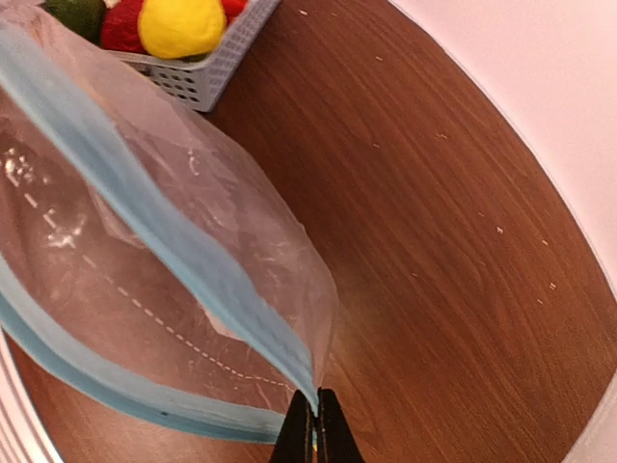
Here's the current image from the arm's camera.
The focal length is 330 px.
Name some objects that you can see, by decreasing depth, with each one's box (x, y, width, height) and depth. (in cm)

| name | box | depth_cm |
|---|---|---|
| gray plastic basket | [110, 0, 171, 112] | 28.5 |
| red fruit | [100, 0, 48, 54] | 23.4 |
| yellow fruit | [138, 0, 89, 59] | 20.8 |

